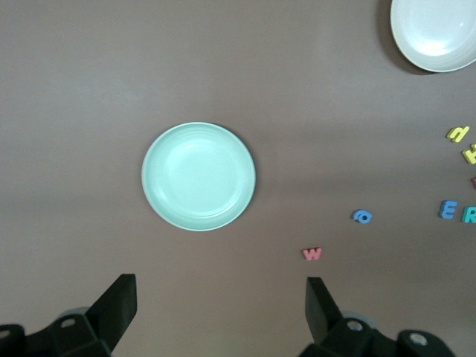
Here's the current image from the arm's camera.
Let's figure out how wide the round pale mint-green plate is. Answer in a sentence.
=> The round pale mint-green plate measures 20.2 cm across.
